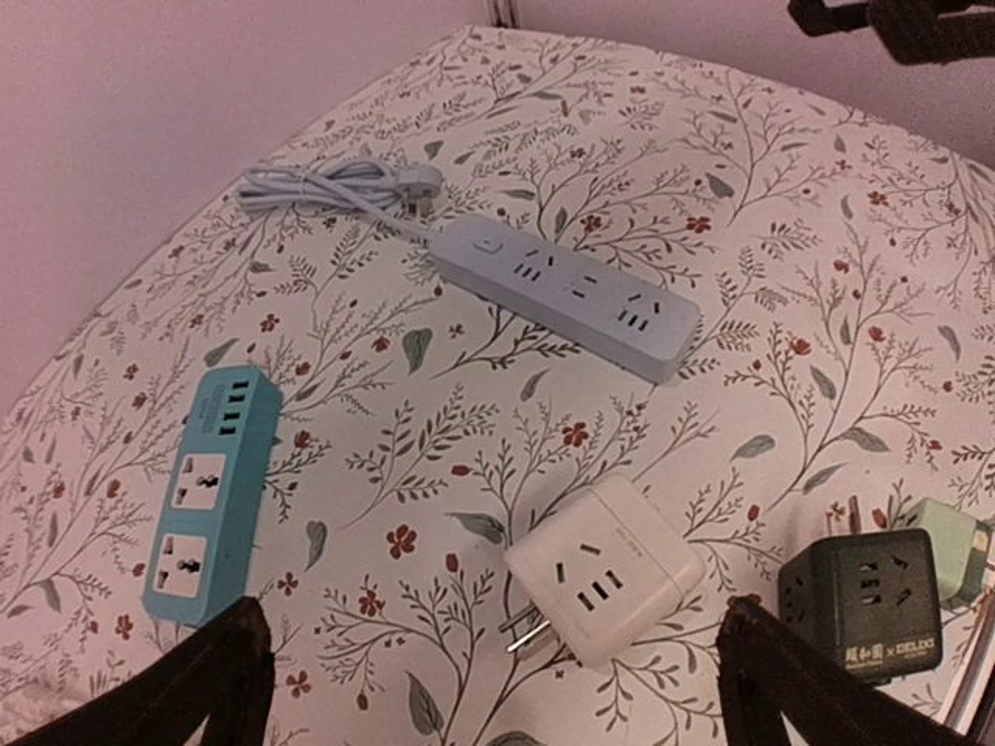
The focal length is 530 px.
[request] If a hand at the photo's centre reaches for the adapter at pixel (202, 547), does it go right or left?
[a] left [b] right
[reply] a
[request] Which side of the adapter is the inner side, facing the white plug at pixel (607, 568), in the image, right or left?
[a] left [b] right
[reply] b
